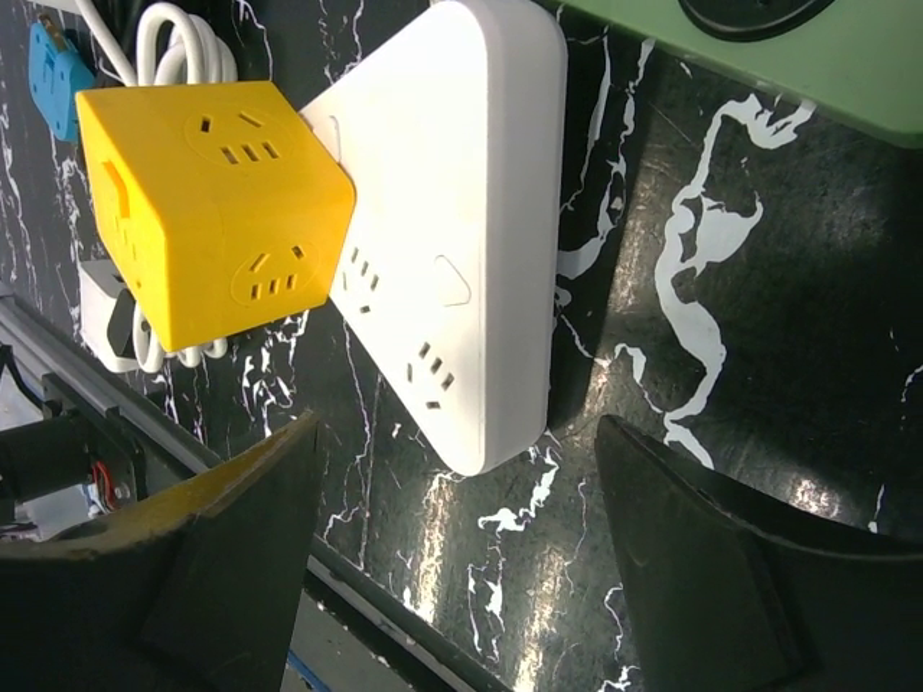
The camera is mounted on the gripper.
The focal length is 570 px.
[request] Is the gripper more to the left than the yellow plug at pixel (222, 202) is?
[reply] No
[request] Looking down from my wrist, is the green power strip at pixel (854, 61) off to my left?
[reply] No
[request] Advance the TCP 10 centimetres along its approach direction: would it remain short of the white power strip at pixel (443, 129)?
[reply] No
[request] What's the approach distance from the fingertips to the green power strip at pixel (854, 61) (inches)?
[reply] 1.0 inches
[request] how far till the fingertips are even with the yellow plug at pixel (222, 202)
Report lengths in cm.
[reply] 4.7 centimetres
